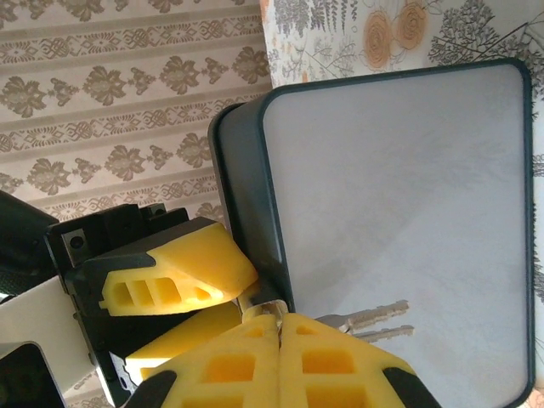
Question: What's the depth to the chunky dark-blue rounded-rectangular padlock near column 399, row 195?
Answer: 12.5cm.

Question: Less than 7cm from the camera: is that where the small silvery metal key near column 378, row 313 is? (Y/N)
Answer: N.

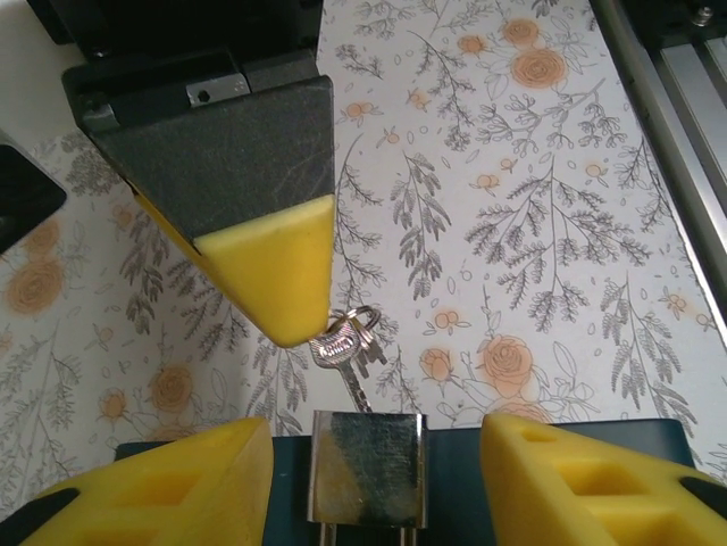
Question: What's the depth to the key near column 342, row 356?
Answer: 12.5cm.

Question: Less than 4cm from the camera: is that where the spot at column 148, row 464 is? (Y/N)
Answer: N.

